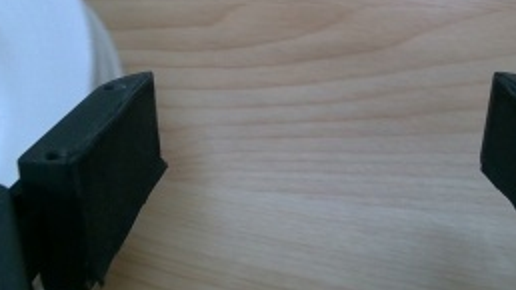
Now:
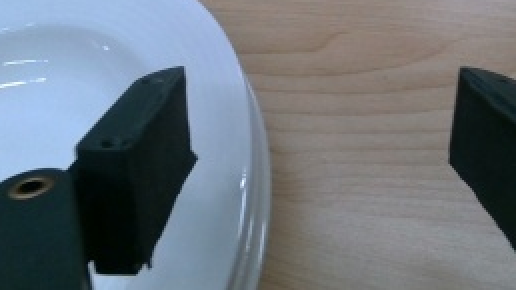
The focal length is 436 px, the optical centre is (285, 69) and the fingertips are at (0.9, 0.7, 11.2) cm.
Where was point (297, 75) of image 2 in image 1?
[189, 49]
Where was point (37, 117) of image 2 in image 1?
out of view
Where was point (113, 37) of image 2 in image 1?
out of view
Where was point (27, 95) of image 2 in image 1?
out of view
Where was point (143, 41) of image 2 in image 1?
[10, 23]
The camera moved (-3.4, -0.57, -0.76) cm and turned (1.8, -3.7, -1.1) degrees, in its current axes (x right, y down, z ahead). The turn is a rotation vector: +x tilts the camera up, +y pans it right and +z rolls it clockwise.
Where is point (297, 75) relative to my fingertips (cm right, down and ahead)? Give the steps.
Same point in image 1: (189, 49)
Lens distortion: small
With the camera's turn undone = (189, 49) rotated by (-1.8, 3.7, 1.1) degrees = (218, 61)
Disparity in x = 218 − 297 = -79 px
Pixels from centre = 218 − 285 = -67 px
Depth = (focal length × move right − pixels from centre × move ahead) / disparity = (436 × (-3.4) − (-67) × (-0.76)) / (-79) = (-1482.4 − 50.92) / (-79) = -1533.32 / (-79) = 19.4 cm
Right of the camera = (x − centre x) × depth / focal length = (297 − 285) × 19.4 / 436 = 0.5 cm
Down from the camera = (y − centre y) × depth / focal length = (75 − 69) × 19.4 / 436 = 0.3 cm
From the fingertips = (right, down, depth) − fingertips = (0.5, 0.3, 19.4) − (0.9, 0.7, 11.2) = (-0.4, -0.4, 8.2) cm
Is that point where the fingertips would close? no
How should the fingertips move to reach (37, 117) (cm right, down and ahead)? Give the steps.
Same point in image 1: out of view, so can't triangulate
Depth by eye ≈ 18.0 cm
Right of the camera = (x − centre x) × depth / focal length = (37 − 285) × 18.0 / 436 = -10.2 cm
Down from the camera = (y − centre y) × depth / focal length = (117 − 69) × 18.0 / 436 = 2.0 cm
From the fingertips = (right, down, depth) − fingertips = (-10.2, 2.0, 18.0) − (0.9, 0.7, 11.2) = (-11.1, 1.3, 6.8) cm
Is that point where the fingertips would close? no
